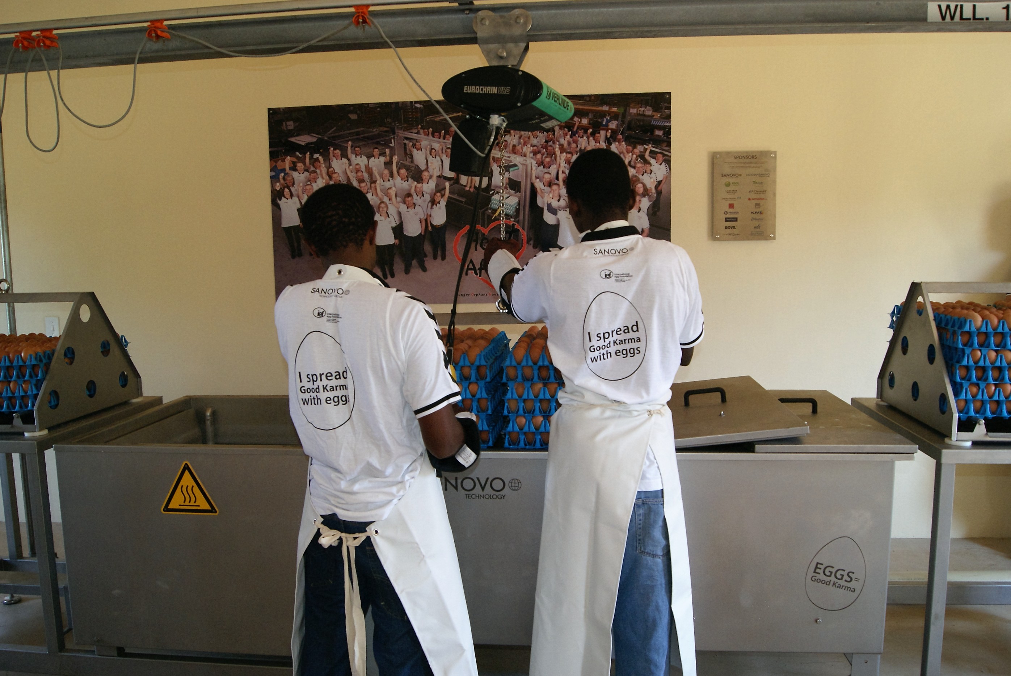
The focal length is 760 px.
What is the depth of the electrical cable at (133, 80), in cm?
250.0
